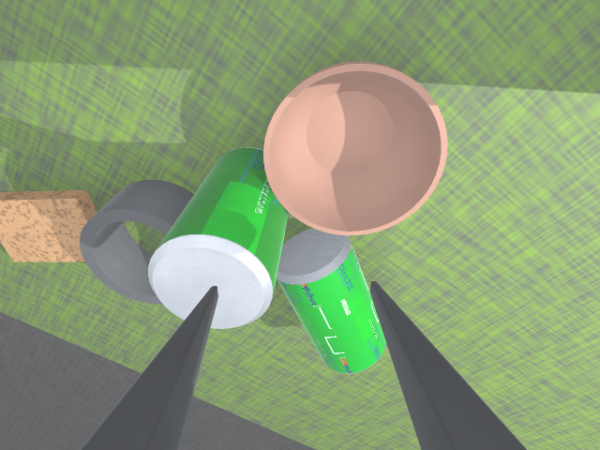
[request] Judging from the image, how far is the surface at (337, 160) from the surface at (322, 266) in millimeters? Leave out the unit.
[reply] 79
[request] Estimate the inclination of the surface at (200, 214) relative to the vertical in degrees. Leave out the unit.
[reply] 0
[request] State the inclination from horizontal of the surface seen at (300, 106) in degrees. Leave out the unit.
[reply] 56
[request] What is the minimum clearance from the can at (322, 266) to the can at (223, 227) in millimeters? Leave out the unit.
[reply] 21
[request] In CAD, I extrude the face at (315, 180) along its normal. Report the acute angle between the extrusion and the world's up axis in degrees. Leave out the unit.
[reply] 52
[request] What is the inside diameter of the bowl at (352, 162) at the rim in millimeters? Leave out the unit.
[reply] 100
